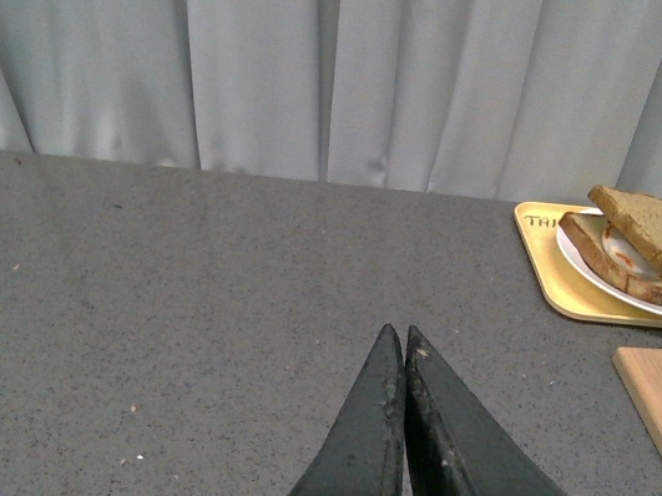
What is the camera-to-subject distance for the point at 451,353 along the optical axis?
0.45 metres

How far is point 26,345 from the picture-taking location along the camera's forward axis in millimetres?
434

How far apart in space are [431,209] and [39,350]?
479mm

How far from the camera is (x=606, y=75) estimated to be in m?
0.58

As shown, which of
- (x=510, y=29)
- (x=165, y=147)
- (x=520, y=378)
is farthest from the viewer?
(x=165, y=147)

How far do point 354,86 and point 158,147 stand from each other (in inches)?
12.19

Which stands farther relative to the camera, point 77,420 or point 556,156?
point 556,156

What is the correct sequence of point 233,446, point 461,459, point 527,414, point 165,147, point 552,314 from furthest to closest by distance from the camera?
1. point 165,147
2. point 552,314
3. point 527,414
4. point 233,446
5. point 461,459

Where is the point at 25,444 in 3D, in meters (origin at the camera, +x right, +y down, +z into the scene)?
(-0.215, 0.139, 0.354)

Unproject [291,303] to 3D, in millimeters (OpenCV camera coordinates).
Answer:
(-39, 55, 497)

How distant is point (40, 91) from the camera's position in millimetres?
713

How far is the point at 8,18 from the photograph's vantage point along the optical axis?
0.65 meters

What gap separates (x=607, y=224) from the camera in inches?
21.93

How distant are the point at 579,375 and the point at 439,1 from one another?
43.1 cm

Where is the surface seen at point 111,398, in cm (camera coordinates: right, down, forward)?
(-17.1, 11.7, 39.1)

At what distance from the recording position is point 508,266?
1.875 ft

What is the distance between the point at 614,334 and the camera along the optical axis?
1.574 ft

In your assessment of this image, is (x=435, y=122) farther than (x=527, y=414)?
Yes

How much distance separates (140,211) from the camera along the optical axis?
0.64 metres

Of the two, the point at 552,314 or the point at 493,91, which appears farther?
the point at 493,91

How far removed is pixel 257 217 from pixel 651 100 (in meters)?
0.52

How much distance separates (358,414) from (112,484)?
32.7 centimetres

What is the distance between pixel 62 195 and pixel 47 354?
1.019 feet
